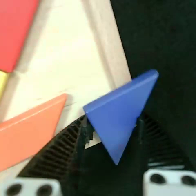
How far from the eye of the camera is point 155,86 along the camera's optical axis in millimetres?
126

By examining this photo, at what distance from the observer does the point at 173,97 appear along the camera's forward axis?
0.132m

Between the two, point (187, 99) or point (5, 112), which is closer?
point (5, 112)

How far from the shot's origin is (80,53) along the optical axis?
108 mm

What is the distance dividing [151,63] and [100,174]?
0.301 ft

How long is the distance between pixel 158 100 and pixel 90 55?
0.059m

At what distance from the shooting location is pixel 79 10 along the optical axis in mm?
100

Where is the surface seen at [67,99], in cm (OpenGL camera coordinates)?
(-1.9, -0.1, -11.7)

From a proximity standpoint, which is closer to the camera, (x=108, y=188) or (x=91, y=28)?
(x=91, y=28)

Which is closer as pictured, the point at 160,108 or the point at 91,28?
the point at 91,28

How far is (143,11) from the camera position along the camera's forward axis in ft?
0.355

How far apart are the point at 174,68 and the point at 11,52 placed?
10.0 cm

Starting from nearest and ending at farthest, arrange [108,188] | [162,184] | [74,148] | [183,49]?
[162,184]
[74,148]
[183,49]
[108,188]

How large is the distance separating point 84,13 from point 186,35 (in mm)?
67

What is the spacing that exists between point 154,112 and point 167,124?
0.016 m

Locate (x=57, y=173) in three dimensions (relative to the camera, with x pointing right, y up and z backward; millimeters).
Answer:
(-18, -33, -83)

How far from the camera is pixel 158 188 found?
0.235 ft

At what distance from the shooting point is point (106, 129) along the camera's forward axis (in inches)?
4.75

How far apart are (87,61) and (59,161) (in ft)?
0.187

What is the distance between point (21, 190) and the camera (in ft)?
0.245

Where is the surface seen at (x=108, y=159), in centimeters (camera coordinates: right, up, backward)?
(0.8, -4.7, -14.1)

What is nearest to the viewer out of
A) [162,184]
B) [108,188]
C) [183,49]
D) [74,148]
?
[162,184]

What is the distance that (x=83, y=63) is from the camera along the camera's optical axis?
0.111 meters
